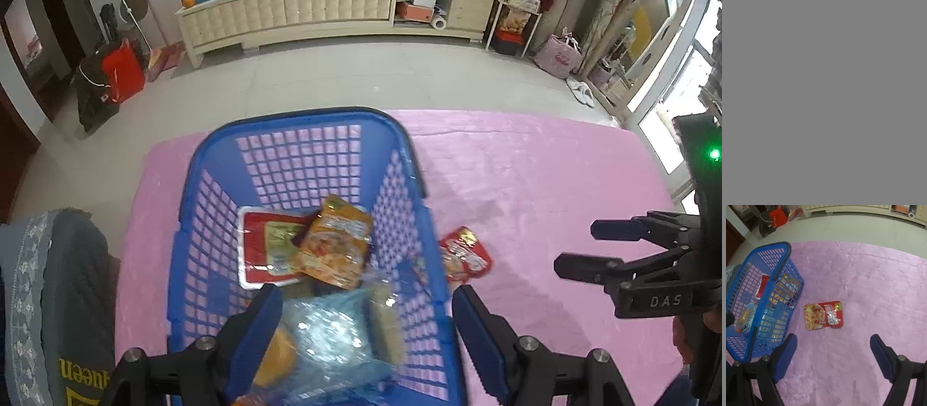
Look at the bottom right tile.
Tell me: the spot at (880, 266) or the blue basket at (782, 289), which is nearer the camera? The blue basket at (782, 289).
Please report the distance between the lens and the desk at (896, 300). In cm, please. About 21.7 centimeters.
the depth at the spot at (913, 278)? In cm, please. About 21.7 centimeters.
Estimate the camera's range to the spot at (913, 352). In cm, please. About 16.9 centimeters.
